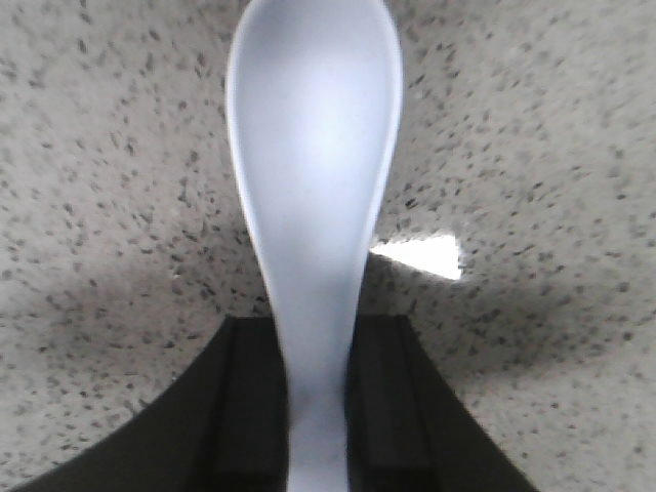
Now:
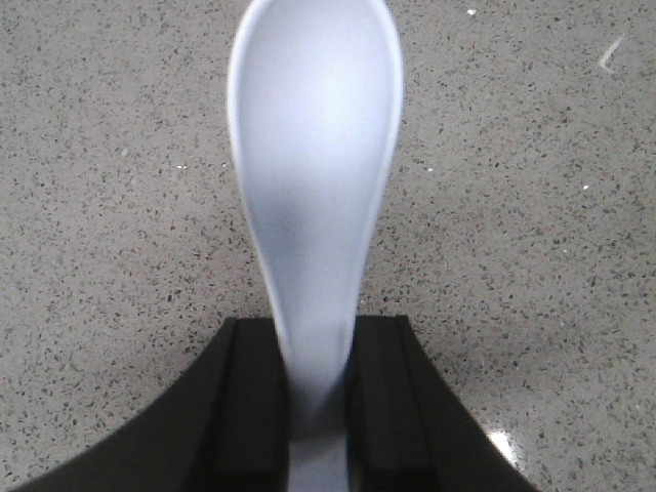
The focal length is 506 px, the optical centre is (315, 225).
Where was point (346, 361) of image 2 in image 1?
moved
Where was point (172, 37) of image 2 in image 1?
out of view
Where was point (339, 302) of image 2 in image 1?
moved
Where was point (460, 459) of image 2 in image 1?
on the gripper
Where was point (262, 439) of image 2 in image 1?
on the gripper
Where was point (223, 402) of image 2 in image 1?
on the gripper
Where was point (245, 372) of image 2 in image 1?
on the gripper
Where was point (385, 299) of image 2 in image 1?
[407, 197]
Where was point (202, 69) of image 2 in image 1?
out of view
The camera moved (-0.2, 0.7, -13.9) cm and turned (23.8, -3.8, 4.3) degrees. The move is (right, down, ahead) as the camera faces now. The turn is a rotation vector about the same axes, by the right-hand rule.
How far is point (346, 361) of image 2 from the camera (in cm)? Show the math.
Same point in image 1: it moved, so can't triangulate
Estimated depth ≈ 10.3 cm
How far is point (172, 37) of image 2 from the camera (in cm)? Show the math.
Same point in image 1: out of view, so can't triangulate
Estimated depth ≈ 31.8 cm
